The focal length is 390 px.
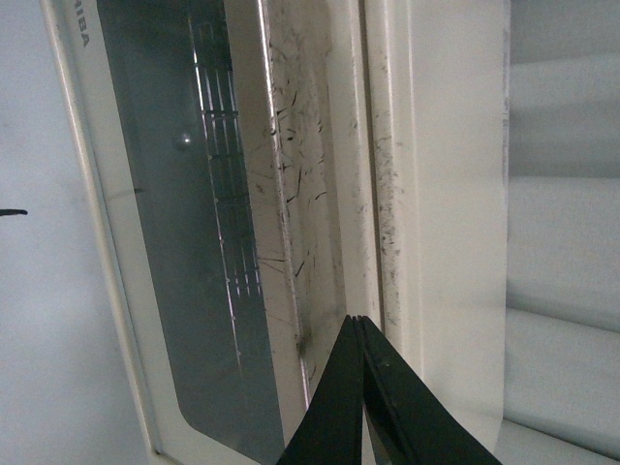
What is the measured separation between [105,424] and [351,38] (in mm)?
274

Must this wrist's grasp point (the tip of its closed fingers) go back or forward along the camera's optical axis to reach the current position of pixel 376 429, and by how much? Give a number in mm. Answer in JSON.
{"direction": "back", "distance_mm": 21}

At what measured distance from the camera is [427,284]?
13.0 cm

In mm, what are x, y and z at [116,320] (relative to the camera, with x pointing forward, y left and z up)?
(219, 111, -47)

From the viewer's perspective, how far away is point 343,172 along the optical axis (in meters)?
0.107

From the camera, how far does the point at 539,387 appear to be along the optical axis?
29.3 cm

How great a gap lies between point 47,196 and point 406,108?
8.23 inches

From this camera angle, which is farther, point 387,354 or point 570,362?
point 570,362

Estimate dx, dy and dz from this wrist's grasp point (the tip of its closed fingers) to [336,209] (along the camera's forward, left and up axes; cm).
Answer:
(0.9, 0.1, 3.0)

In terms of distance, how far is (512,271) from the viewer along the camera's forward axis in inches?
11.06

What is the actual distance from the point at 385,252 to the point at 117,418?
24.1cm

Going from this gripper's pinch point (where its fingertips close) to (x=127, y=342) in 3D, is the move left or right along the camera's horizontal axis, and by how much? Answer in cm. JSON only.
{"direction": "left", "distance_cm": 11.2}

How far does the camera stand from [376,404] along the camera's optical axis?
7.7 centimetres

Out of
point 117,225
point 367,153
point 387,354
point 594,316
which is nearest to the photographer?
point 387,354

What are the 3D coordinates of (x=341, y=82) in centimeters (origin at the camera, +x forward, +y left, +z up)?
(10.2, -0.8, 4.1)

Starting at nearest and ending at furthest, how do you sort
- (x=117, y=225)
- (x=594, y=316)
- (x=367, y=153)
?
1. (x=367, y=153)
2. (x=117, y=225)
3. (x=594, y=316)

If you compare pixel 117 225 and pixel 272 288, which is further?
pixel 117 225

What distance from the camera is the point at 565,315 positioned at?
27.3 centimetres

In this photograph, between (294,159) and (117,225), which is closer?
(294,159)

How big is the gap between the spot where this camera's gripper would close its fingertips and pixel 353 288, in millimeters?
15

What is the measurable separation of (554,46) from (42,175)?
31.8 centimetres

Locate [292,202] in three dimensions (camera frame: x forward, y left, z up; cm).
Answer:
(9.5, 0.5, 0.8)

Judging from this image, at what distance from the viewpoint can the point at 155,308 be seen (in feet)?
0.669

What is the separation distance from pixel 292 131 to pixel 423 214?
0.054 m

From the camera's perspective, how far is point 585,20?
23.4 centimetres

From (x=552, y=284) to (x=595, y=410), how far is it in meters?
0.098

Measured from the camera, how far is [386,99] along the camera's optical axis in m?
0.101
